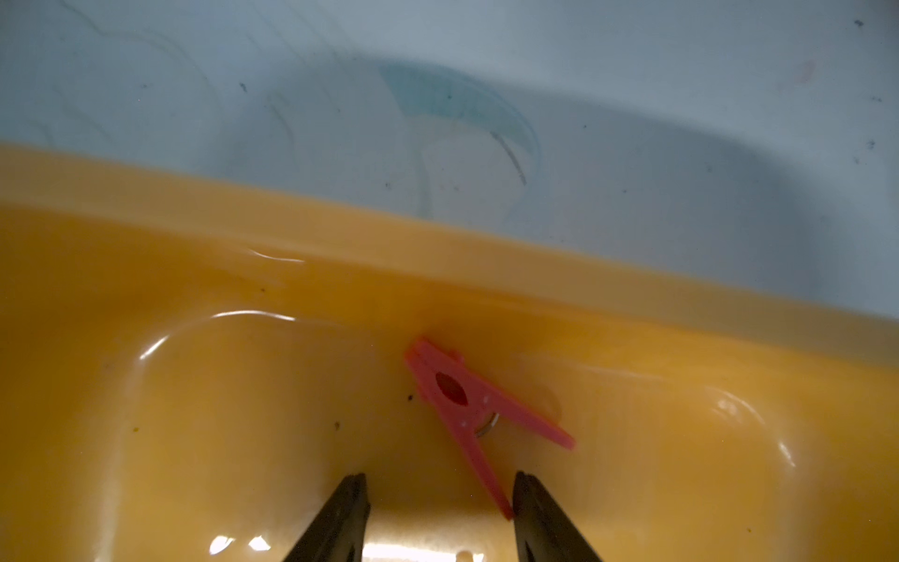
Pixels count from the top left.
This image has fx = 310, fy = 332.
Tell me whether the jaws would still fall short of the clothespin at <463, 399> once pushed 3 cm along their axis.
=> Nope
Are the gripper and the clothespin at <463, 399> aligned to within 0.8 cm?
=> Nope
